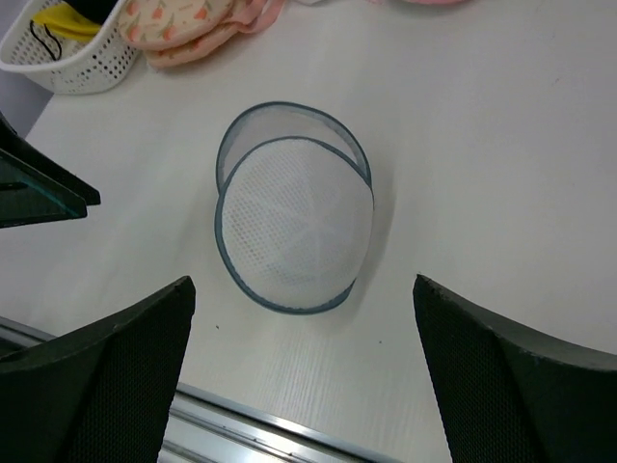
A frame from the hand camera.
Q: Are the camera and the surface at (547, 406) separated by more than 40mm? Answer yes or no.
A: yes
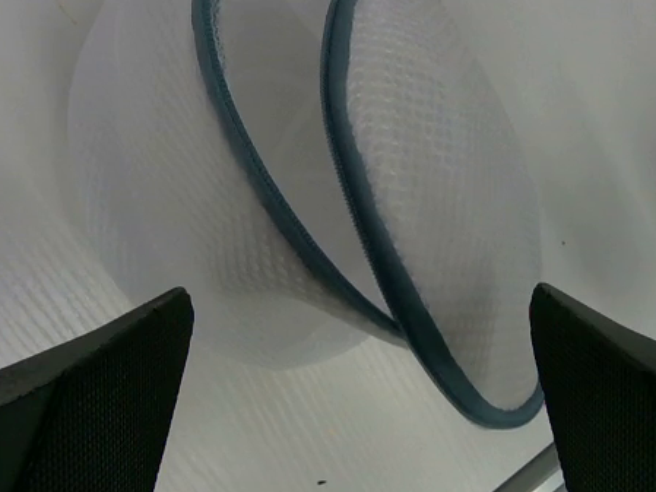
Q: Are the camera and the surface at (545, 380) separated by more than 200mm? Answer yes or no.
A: no
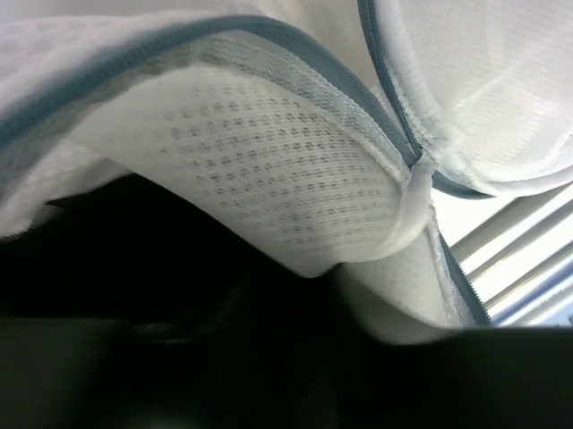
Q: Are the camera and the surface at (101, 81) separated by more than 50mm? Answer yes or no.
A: yes
